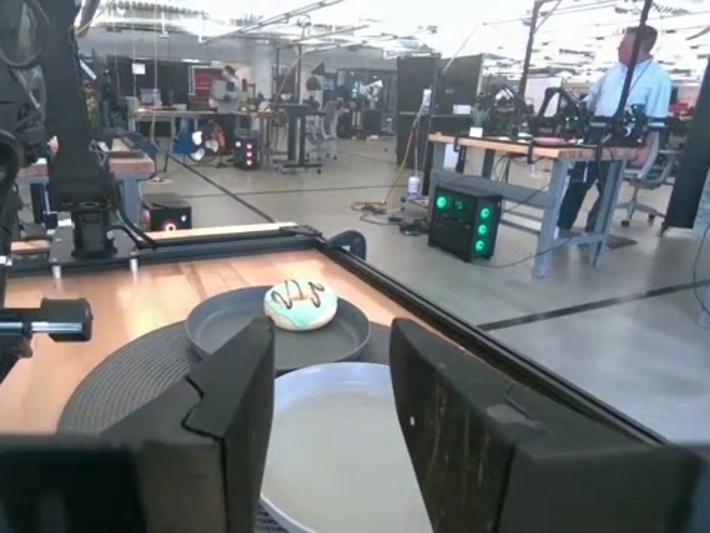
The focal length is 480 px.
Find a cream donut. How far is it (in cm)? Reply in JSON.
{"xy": [302, 298], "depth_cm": 53.7}
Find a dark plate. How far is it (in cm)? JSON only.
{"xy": [335, 342], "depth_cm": 50.2}
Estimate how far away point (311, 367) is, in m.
0.421
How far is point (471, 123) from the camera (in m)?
3.333
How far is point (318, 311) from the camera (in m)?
0.522
